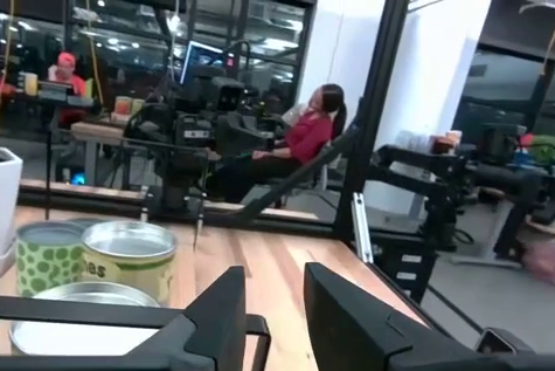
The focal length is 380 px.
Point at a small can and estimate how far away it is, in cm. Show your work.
Position in the image: (130, 246)
Endpoints: (82, 238), (171, 268)
Size in pixels = √((171 − 82)² + (268 − 238)²) = 94 px
True size ≈ 6.6 cm
Depth = focal length × true size / size in pixels = 380 × 6.6 / 94 = 26.7 cm
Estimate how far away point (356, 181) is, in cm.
80.9
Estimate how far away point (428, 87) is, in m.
4.003
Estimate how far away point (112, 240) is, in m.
0.274
